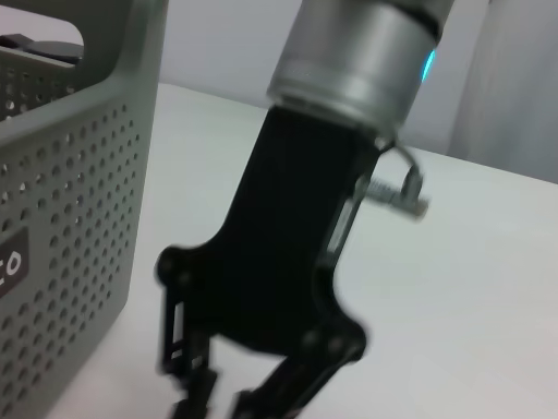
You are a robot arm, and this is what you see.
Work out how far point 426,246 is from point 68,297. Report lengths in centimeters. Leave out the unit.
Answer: 34.8
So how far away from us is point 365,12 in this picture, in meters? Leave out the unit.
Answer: 0.232
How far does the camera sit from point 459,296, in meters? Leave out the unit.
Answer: 0.496
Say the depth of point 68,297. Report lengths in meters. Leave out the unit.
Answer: 0.297
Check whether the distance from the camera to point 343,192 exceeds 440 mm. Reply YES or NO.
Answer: NO.
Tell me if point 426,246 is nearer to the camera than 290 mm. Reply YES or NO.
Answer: NO.
